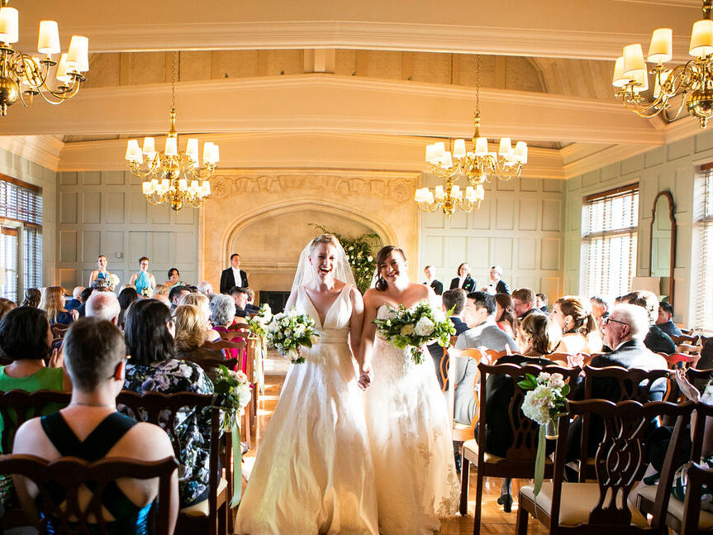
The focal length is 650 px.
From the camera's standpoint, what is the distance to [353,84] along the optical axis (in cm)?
925

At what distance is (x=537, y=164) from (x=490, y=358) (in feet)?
33.1

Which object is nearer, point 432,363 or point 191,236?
point 432,363

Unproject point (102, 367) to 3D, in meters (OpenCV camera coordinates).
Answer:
(-0.67, 0.26, 1.74)

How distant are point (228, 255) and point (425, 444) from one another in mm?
10356

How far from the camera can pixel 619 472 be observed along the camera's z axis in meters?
2.41

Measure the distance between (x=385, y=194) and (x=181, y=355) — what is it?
10.2 m

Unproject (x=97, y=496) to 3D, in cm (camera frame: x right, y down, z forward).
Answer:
(-62, 55, 157)

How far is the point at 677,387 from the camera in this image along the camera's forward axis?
128 inches

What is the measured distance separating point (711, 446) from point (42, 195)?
1286cm

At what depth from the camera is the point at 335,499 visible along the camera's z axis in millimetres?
3410

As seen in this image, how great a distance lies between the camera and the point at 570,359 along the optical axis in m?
3.63

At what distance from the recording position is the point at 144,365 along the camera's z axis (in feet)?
8.74

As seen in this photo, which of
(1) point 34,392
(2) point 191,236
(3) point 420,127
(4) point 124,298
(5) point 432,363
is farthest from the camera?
(2) point 191,236

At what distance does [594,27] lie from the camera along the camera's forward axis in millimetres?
5879

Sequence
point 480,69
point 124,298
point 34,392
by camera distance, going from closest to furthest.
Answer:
point 34,392, point 124,298, point 480,69

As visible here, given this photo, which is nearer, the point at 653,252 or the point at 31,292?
the point at 31,292

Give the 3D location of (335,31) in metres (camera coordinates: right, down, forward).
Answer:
(-0.19, -2.12, 5.87)

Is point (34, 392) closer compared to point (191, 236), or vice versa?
point (34, 392)

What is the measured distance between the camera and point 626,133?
373 inches

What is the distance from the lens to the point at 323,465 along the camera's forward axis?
3.47 m

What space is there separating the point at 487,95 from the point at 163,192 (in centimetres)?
480

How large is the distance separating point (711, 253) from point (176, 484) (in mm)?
8743
